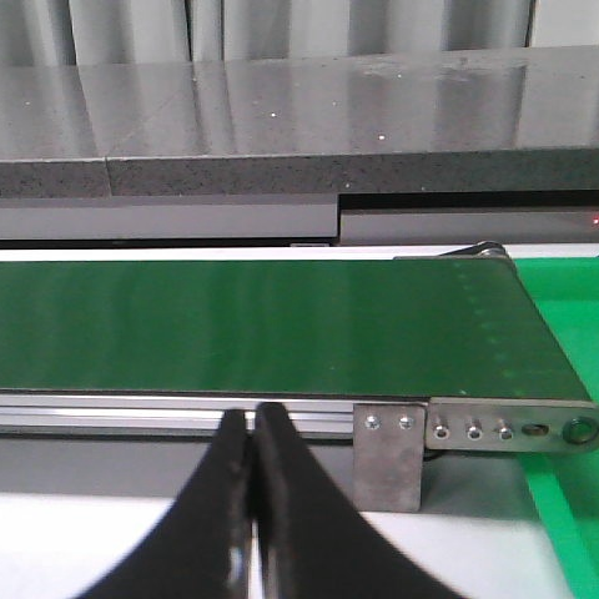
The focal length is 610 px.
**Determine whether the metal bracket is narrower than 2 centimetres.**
No.

